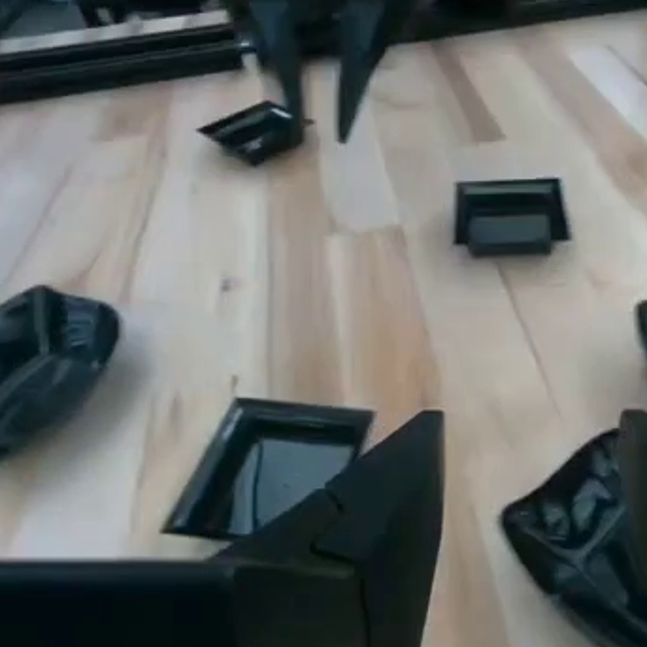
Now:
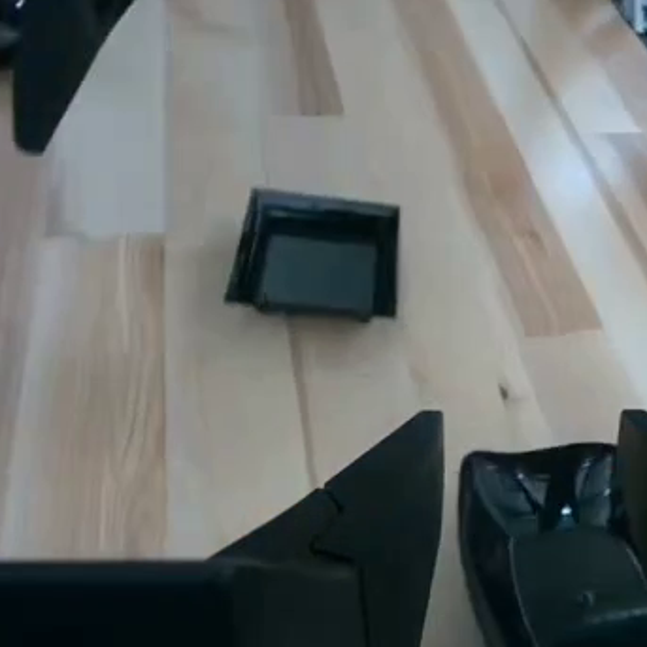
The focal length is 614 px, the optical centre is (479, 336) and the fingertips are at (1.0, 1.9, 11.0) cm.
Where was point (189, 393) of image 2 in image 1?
[439, 309]
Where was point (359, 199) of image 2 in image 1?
[530, 178]
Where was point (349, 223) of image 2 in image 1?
[526, 192]
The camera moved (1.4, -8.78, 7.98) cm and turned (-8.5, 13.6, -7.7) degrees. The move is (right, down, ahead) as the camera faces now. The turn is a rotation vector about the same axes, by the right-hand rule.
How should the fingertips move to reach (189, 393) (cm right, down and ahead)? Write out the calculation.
In image 1: (439, 309)
Lens distortion: small
With the camera's turn undone = (439, 309) rotated by (8.5, -13.6, 7.7) degrees = (296, 197)
Disparity in y = 197 - 393 = -196 px
Pixels from centre = 197 - 336 = -139 px
Depth = (focal length × move down - pixels from centre × move ahead) / disparity = (614 × (-8.78) - (-139) × 7.98) / (-196) = (-5390.92 - (-1109.22)) / (-196) = -4281.7 / (-196) = 21.8 cm
Right of the camera = (x - centre x) × depth / focal length = (189 - 479) × 21.8 / 614 = -10.3 cm
Down from the camera = (y - centre y) × depth / focal length = (393 - 336) × 21.8 / 614 = 2.0 cm
Offset = (right, down, depth) - fingertips = (-10.3, 2.0, 21.8) - (1.0, 1.9, 11.0) = (-11.3, 0.1, 10.8) cm
Is that point where the fingertips would close? no
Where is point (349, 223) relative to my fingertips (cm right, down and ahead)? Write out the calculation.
In image 1: (526, 192)
Lens distortion: small
With the camera's turn undone = (526, 192) rotated by (8.5, -13.6, 7.7) degrees = (405, 88)
Disparity in y = 88 - 223 = -135 px
Pixels from centre = 88 - 336 = -248 px
Depth = (focal length × move down - pixels from centre × move ahead) / disparity = (614 × (-8.78) - (-248) × 7.98) / (-135) = (-5390.92 - (-1979.04)) / (-135) = -3411.88 / (-135) = 25.3 cm
Right of the camera = (x - centre x) × depth / focal length = (349 - 479) × 25.3 / 614 = -5.4 cm
Down from the camera = (y - centre y) × depth / focal length = (223 - 336) × 25.3 / 614 = -4.7 cm
Offset = (right, down, depth) - fingertips = (-5.4, -4.7, 25.3) - (1.0, 1.9, 11.0) = (-6.4, -6.6, 14.3) cm
Is that point where the fingertips would close? no
